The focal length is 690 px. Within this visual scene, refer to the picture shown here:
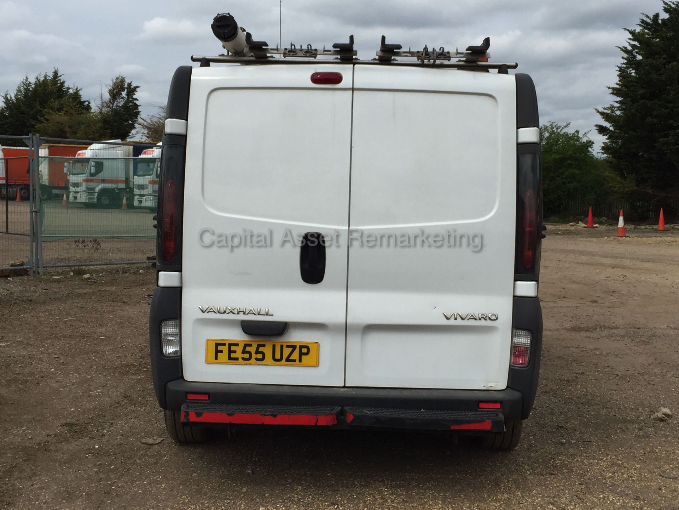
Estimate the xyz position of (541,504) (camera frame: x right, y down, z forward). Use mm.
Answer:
(1067, 1317, 3635)

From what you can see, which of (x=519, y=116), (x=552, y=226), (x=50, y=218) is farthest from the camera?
(x=552, y=226)

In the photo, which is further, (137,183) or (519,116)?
(137,183)

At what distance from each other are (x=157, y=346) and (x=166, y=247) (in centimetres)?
54

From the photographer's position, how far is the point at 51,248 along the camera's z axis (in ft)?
36.4

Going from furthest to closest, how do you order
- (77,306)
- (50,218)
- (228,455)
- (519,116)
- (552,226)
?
1. (552,226)
2. (50,218)
3. (77,306)
4. (228,455)
5. (519,116)

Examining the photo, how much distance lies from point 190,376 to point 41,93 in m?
59.3

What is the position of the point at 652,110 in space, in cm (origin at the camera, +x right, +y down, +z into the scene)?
(1391, -642, 3059)

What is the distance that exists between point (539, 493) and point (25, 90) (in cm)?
6086

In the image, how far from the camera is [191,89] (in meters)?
3.57

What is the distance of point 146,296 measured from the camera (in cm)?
980

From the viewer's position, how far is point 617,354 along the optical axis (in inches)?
276

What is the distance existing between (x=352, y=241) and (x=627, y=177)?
31.8 m

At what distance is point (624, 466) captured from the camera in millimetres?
4195

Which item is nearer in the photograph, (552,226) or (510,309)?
(510,309)

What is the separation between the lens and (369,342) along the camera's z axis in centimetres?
365

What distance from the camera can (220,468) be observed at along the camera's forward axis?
4.09 metres

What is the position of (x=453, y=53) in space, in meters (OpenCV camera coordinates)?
(0.62, -1.09, 3.72)

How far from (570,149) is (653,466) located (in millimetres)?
34899

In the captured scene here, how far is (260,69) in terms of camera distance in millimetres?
3586

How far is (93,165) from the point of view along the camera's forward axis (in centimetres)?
1144

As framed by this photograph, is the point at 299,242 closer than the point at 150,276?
Yes

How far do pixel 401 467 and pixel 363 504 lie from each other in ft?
1.97
